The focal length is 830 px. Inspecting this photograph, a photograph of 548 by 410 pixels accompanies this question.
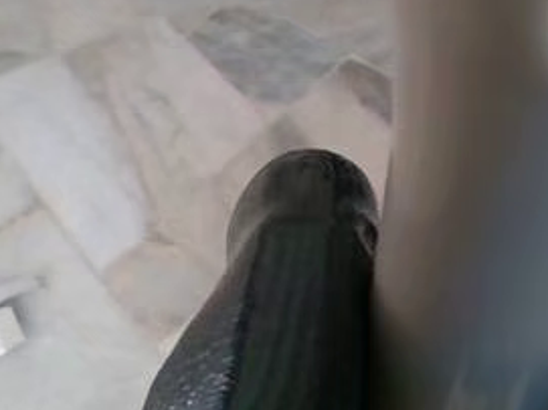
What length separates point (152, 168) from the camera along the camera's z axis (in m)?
1.08

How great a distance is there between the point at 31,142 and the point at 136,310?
0.28 meters

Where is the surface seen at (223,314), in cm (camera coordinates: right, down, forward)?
(-0.4, 0.9, 7.3)

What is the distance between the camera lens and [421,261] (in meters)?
0.06

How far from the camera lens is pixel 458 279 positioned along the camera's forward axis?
0.06 meters

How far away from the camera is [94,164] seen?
1.08m

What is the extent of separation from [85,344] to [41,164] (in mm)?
259

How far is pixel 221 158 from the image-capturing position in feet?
3.57

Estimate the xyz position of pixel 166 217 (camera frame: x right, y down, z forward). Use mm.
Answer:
(-126, 13, 1034)

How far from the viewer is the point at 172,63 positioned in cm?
118.6

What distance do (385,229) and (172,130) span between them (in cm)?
106.1

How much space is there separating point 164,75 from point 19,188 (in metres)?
0.25

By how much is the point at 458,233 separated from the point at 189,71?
1.14 metres

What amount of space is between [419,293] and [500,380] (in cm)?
1.0

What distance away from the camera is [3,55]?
3.879ft

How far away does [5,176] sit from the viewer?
1.06 m

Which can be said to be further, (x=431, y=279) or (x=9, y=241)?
(x=9, y=241)

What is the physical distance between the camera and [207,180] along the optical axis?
1069 millimetres

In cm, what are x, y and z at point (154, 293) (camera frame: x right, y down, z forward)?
(-13.1, 10.0, 97.4)
